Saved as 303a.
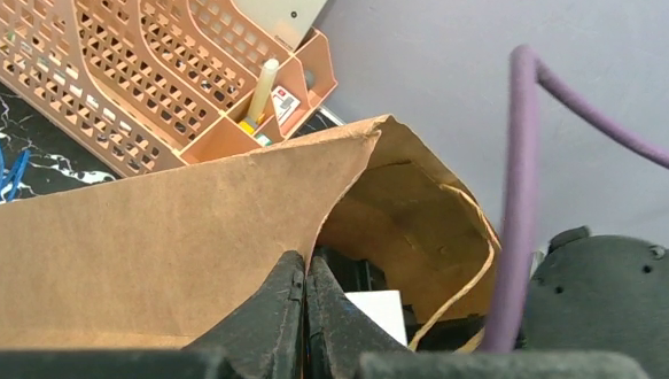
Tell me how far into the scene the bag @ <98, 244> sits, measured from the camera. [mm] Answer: 201 mm
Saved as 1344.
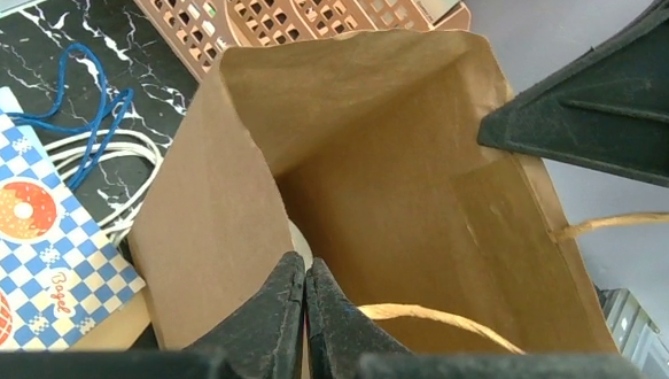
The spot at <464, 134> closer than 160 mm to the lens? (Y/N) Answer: N
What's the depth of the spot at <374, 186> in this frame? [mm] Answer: 282 mm
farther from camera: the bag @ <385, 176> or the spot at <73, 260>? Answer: the spot at <73, 260>
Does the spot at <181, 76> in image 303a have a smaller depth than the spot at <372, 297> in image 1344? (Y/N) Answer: N
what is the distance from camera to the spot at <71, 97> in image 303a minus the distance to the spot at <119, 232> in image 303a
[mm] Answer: 309 mm
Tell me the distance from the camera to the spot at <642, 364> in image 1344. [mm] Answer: 739 mm
